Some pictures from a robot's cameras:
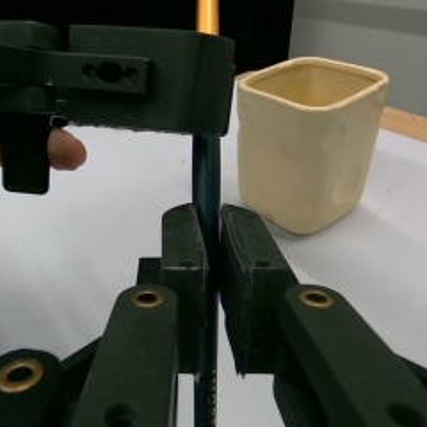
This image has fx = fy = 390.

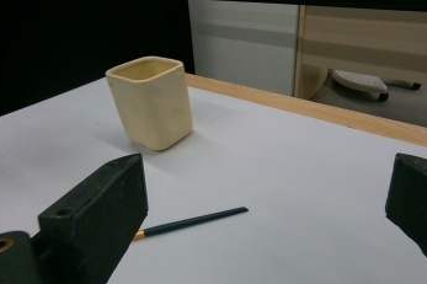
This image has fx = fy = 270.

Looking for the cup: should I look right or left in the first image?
right
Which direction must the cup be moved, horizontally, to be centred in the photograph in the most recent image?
right
